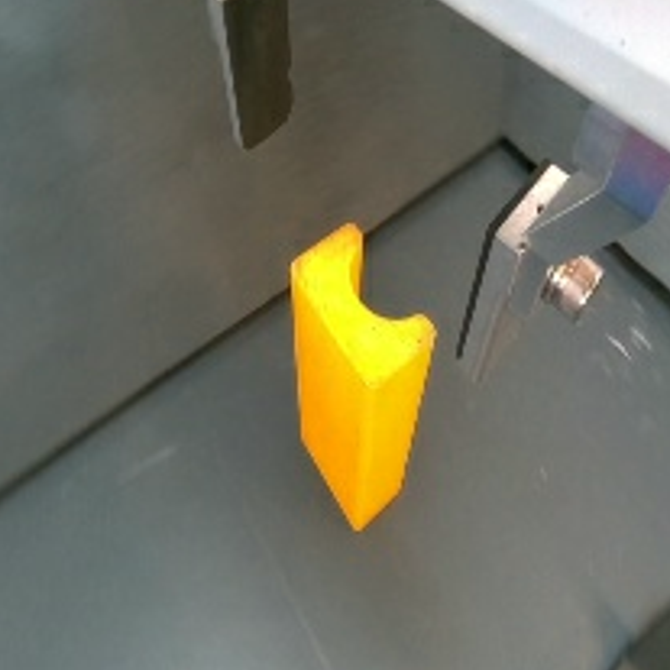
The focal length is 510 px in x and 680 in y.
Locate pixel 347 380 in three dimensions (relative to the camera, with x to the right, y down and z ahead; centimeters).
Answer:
(0.4, 1.1, 17.1)

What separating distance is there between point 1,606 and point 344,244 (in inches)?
7.60

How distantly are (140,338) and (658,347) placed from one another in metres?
0.288

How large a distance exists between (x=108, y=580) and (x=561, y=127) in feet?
1.088

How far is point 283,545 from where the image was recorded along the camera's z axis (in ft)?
0.779

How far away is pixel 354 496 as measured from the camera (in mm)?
218

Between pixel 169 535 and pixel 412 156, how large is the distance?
21.8 cm

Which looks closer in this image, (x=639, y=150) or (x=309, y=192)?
(x=639, y=150)

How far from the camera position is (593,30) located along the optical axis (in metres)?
0.073

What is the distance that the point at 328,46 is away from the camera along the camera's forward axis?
28.8cm

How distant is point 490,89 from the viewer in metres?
0.345

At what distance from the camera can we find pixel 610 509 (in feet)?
0.811

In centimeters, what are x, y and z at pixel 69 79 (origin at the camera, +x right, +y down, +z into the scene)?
(-12.4, -9.0, 23.2)

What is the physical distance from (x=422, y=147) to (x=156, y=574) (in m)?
0.240

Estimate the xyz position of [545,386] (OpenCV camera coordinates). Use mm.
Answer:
(116, 21, 277)

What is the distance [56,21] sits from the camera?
22.7cm

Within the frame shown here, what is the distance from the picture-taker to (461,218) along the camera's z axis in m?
0.331

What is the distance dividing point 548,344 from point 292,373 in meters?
0.147

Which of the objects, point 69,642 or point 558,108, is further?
point 558,108

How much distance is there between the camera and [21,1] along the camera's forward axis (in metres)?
0.220

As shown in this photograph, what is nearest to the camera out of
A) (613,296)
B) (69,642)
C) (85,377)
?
(69,642)

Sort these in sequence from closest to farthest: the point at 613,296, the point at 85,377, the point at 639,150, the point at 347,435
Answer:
the point at 639,150
the point at 347,435
the point at 85,377
the point at 613,296
